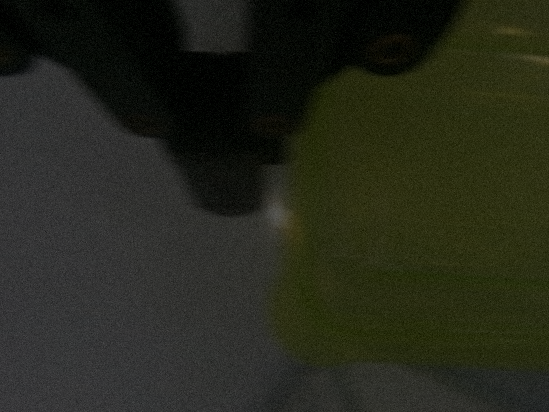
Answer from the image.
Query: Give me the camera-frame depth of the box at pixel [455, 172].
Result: 15.7 cm
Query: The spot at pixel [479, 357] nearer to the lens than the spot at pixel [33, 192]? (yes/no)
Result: No
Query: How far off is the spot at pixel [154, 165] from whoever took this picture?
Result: 14.2 cm
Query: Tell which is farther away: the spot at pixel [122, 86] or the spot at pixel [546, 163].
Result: The spot at pixel [546, 163]
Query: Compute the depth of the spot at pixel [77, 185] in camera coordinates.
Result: 14.1 cm
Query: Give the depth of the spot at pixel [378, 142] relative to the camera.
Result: 15.1 cm
